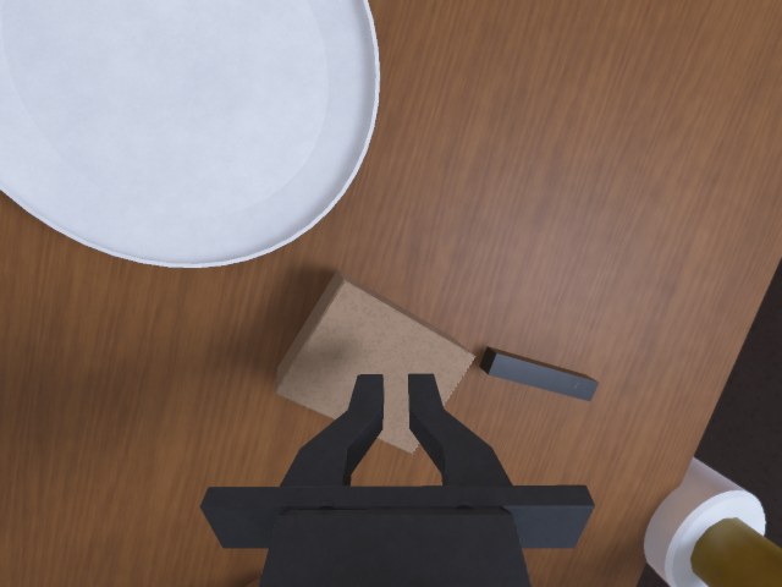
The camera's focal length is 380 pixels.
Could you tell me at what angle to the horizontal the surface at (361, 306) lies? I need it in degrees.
0
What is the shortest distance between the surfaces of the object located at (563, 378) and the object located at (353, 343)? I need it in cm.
2
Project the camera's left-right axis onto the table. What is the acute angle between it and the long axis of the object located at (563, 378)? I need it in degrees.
20
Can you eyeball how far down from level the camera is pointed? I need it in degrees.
71
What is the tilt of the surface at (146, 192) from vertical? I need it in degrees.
90
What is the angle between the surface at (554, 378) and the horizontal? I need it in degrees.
1
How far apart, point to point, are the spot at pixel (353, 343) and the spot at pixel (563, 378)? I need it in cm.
13
